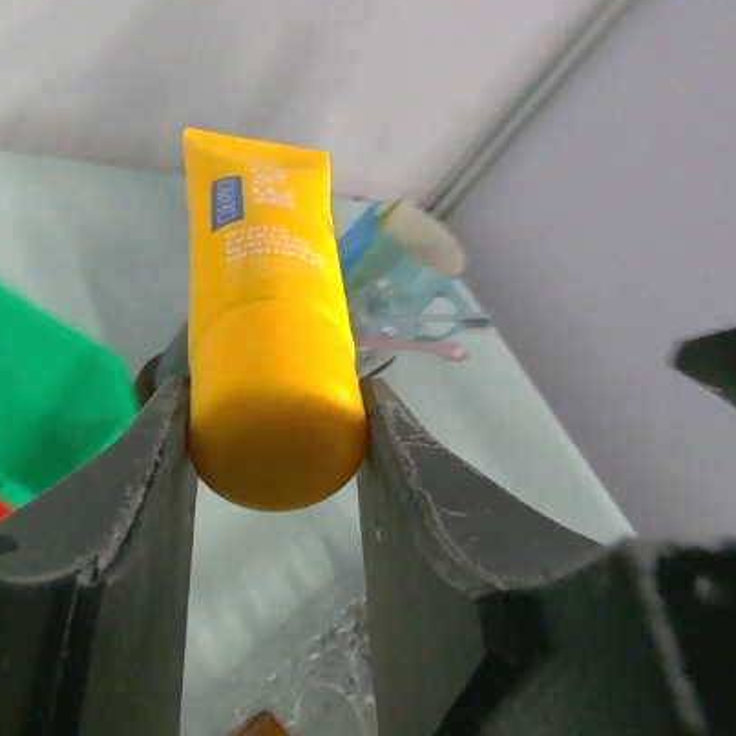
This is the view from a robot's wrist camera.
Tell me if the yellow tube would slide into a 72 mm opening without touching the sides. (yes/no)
yes
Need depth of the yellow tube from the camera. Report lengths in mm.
125 mm
